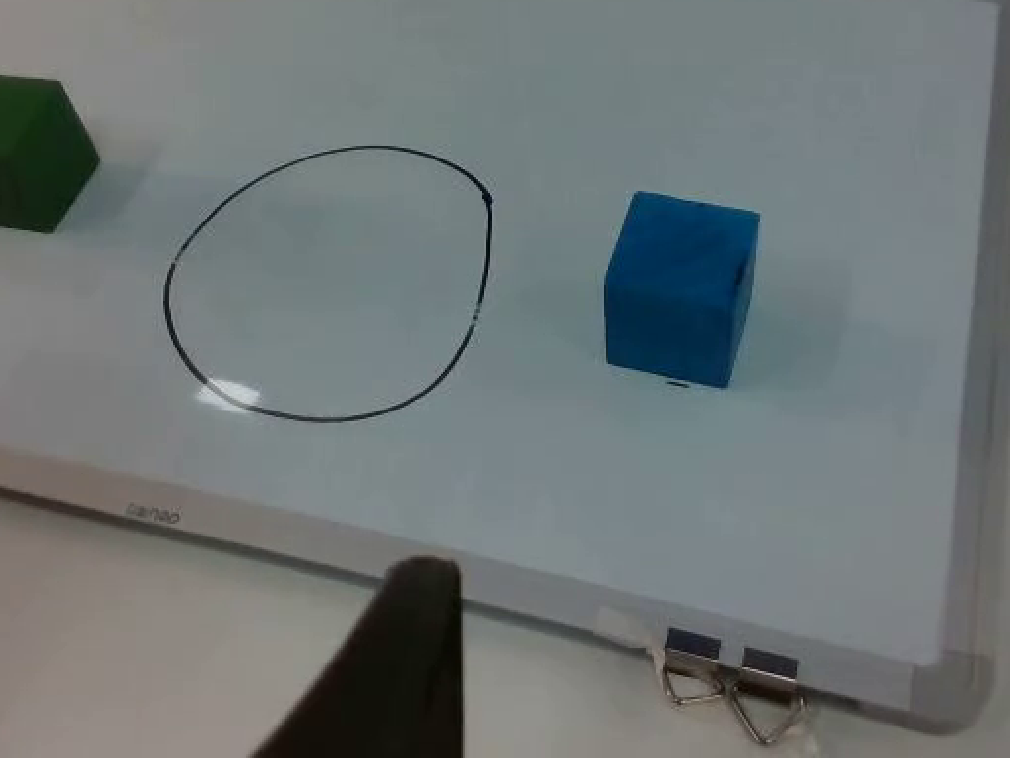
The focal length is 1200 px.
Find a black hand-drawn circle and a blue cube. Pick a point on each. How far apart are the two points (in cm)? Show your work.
Black hand-drawn circle: pixel (331, 284), depth ≈ 50.8 cm
Blue cube: pixel (682, 288), depth ≈ 42.2 cm
Difference in the image plane ≈ 13.6 cm
Depth difference = 50.8 − 42.2 = 8.6 cm
Straight-line distance = √(difference in the image plane² + depth difference²) = √(13.6² + 8.6²) = 16.1 cm
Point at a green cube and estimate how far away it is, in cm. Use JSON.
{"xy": [2, 148], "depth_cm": 51.1}
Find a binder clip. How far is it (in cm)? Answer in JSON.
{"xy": [721, 680], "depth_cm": 38.3}
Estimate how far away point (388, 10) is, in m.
0.634
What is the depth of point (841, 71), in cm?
56.7
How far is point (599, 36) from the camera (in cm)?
60.2
